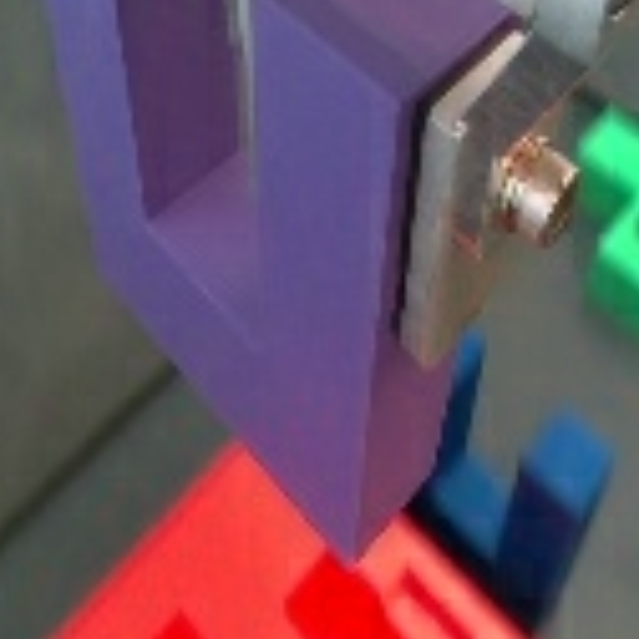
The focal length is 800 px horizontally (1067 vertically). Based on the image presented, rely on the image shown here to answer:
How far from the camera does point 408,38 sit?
12.0 cm

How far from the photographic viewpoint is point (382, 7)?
0.407ft

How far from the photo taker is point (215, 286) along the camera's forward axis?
186 millimetres

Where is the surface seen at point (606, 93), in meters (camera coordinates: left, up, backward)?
(-0.222, 0.130, -0.625)

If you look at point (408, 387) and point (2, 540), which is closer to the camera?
point (408, 387)

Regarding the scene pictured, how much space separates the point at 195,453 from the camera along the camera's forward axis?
0.456 metres

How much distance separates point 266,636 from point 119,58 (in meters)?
0.226

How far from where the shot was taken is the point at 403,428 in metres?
0.169

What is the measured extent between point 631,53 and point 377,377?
54.3cm

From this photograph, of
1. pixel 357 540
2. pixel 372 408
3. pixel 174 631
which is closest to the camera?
pixel 372 408

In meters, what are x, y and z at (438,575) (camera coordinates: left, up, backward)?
(-0.055, -0.088, -0.359)

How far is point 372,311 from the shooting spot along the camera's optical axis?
5.38 inches

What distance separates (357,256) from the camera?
13.3 centimetres

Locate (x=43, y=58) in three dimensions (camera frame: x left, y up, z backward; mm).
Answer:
(150, 106, -439)

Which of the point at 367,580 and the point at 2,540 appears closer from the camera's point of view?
the point at 367,580

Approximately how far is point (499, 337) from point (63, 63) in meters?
0.365

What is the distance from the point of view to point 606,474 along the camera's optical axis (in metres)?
0.335

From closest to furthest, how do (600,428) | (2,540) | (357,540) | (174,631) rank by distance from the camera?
(357,540), (174,631), (2,540), (600,428)

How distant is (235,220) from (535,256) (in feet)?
1.264

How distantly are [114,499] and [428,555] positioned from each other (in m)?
0.182

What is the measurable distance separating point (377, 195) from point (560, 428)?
24.7 centimetres

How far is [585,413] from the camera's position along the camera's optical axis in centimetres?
47.7

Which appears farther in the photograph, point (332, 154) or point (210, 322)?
point (210, 322)
